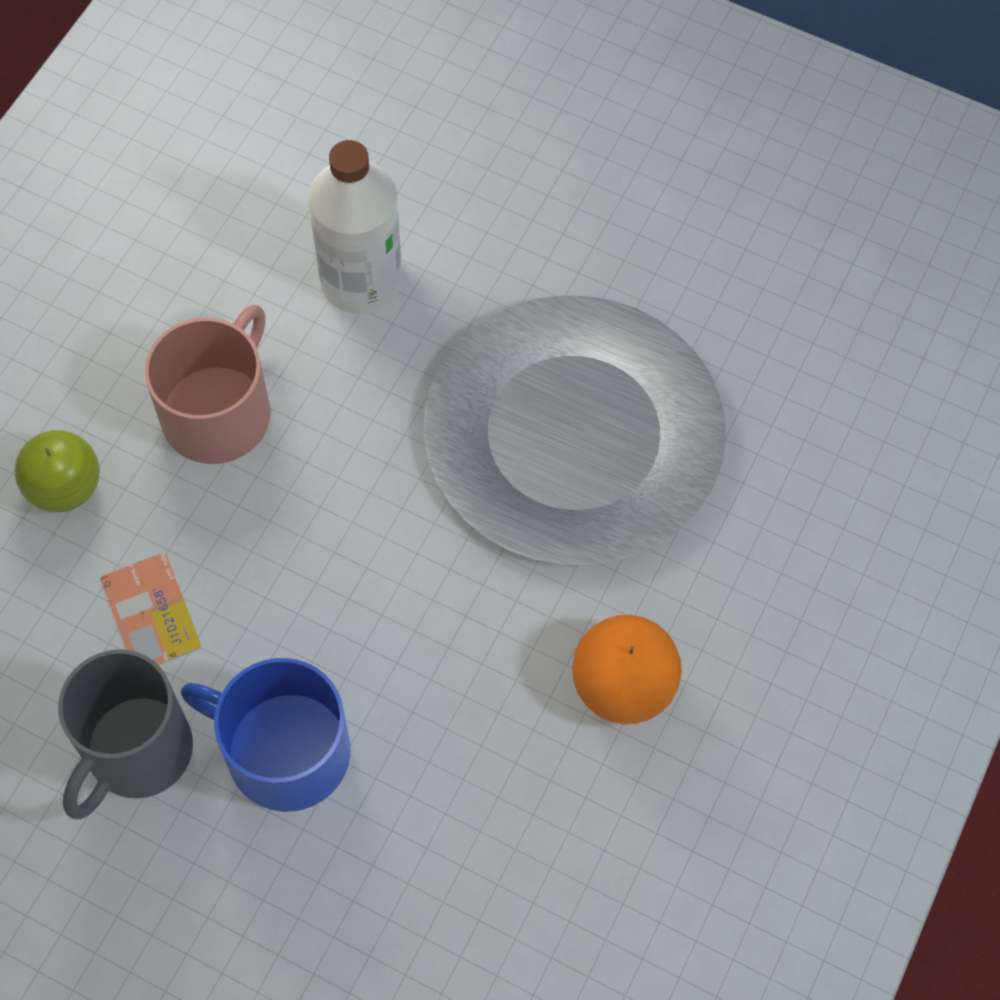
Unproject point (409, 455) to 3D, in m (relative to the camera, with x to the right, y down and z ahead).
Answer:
(-0.073, -0.036, 1.440)

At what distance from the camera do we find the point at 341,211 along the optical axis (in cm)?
137.5

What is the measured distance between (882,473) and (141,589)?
0.595m

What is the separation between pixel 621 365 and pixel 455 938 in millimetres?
484

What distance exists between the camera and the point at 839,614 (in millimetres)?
1389

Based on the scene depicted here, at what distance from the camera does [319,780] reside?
1.274 m

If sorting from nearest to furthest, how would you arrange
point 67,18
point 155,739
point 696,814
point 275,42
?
point 155,739, point 696,814, point 275,42, point 67,18

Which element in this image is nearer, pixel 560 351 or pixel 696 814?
pixel 696 814

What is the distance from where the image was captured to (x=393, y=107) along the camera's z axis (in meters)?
1.582

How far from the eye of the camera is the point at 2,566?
4.573ft

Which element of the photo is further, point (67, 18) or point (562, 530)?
point (67, 18)

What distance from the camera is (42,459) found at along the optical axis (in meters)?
1.367

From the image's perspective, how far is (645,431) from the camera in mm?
1448

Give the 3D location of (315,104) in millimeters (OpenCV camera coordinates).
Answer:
(-163, -349, 1582)

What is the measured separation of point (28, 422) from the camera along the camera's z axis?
144.6cm

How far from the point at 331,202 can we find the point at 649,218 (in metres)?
0.306

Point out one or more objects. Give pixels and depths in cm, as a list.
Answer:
- plate (574, 430): 144.7 cm

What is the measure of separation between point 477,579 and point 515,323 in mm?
225
